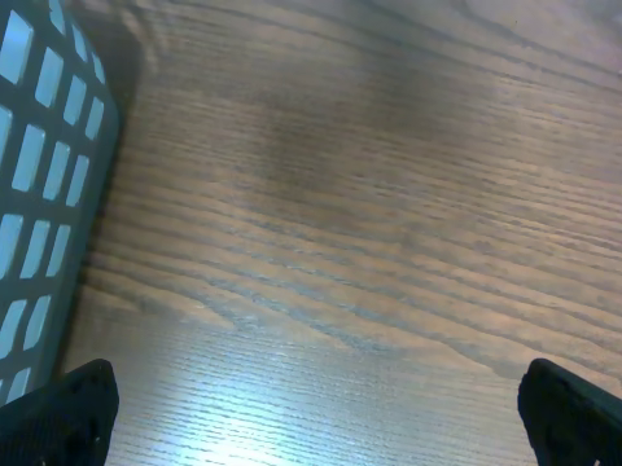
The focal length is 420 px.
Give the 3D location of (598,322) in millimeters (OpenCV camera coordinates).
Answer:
(179, 56, 257)

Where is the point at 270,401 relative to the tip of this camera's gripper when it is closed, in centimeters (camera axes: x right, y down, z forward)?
(-2.5, 6.8, 15.8)

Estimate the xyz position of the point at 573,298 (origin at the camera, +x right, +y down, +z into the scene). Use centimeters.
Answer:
(16.4, 4.1, 25.8)

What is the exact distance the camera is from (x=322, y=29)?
27.7 centimetres

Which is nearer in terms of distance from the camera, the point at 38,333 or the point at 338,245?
the point at 38,333

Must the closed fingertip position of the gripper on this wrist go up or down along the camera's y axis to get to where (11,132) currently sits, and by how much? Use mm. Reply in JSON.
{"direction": "up", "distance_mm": 71}

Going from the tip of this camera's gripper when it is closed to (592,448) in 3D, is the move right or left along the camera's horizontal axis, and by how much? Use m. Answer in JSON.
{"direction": "right", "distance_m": 0.047}

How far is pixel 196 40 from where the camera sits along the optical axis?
0.277 meters

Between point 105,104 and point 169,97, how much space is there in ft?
0.170

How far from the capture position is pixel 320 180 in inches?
10.50

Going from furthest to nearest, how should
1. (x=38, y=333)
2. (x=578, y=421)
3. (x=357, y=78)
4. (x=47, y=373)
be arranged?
(x=357, y=78) > (x=47, y=373) > (x=38, y=333) > (x=578, y=421)

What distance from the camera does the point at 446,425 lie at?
251 millimetres

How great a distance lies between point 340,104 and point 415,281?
0.123m

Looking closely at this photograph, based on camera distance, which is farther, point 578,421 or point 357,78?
point 357,78

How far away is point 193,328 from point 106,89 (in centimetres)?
14.4

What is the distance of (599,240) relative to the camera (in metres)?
0.262

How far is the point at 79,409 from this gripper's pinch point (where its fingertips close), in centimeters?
4.8

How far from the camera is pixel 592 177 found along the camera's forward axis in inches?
10.48

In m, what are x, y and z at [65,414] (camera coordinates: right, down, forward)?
(-0.046, 0.034, 0.079)

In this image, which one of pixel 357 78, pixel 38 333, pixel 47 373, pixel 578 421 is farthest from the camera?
pixel 357 78

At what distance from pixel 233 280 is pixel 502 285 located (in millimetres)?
167

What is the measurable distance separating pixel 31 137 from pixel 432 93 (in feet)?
0.732

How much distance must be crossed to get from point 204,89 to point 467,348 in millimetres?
233

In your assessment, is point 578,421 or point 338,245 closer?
point 578,421

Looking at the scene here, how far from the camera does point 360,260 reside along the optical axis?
261 mm

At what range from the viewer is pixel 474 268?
26.1 centimetres

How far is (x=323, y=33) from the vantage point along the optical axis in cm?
27.7
